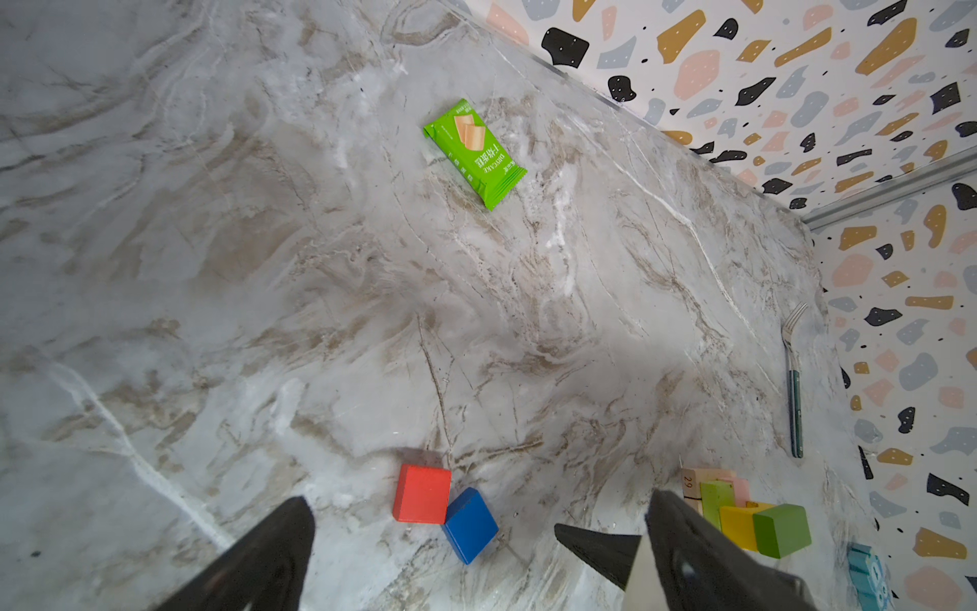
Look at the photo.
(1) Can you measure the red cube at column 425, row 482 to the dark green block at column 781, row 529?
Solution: 305 mm
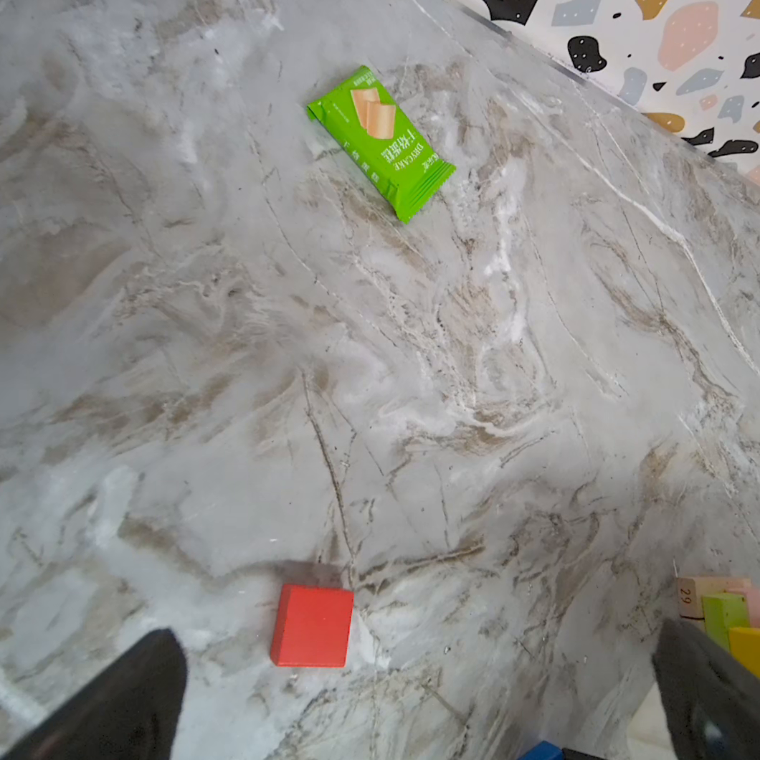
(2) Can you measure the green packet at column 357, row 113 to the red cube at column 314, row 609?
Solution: 252 mm
